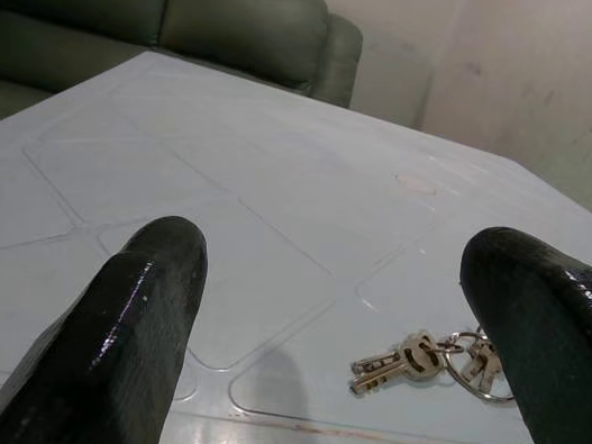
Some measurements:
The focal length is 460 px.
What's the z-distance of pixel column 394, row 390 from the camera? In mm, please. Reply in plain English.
Pixel column 394, row 390 appears at a camera distance of 206 mm.
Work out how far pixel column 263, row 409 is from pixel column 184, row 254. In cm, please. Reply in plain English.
From pixel column 263, row 409 to pixel column 184, row 254 it is 10.8 cm.
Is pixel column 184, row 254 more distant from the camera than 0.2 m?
Nope
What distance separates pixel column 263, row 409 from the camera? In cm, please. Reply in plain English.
Pixel column 263, row 409 has a depth from the camera of 17.5 cm.
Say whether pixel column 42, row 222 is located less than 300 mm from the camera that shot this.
Yep
